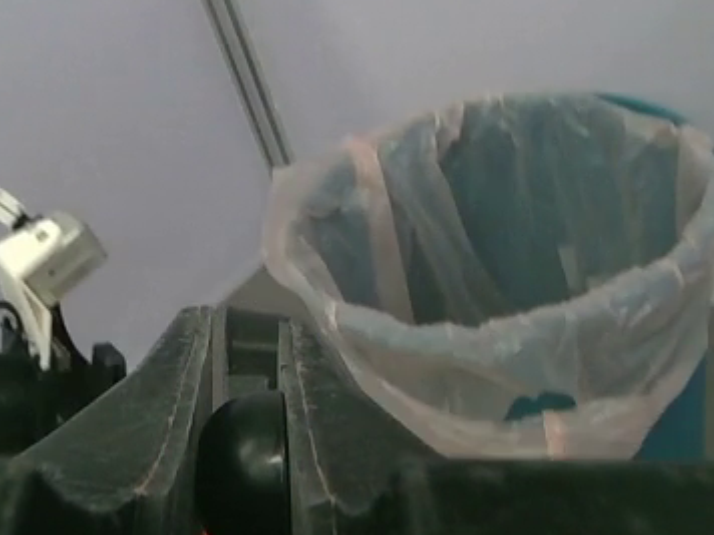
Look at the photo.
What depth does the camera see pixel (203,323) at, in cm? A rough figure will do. around 13cm
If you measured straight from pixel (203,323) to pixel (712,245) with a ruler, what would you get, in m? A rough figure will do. around 0.31m
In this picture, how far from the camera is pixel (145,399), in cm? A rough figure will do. around 10cm
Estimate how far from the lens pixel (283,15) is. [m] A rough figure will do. around 0.89m
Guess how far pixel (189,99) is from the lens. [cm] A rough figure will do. around 93cm
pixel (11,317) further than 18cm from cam yes
